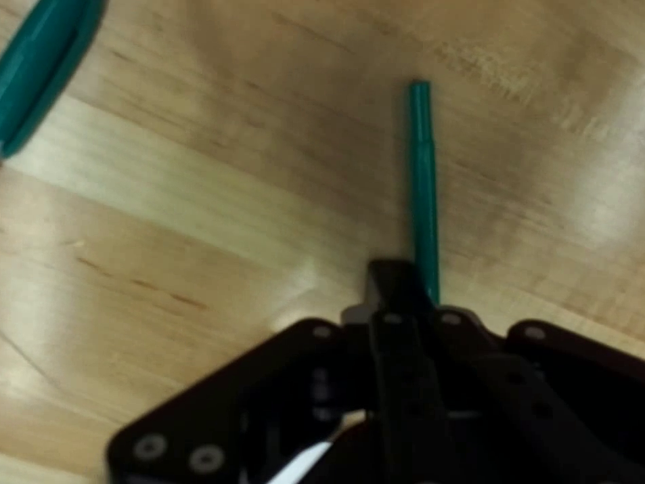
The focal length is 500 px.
3D dist the point at [42, 33] to the green pen near [424, 187]	114 mm.
Euclidean distance the point at [323, 410] to the point at [234, 241]	63 mm.
straight-line distance the point at [420, 37] to the point at [515, 258]	80 mm.
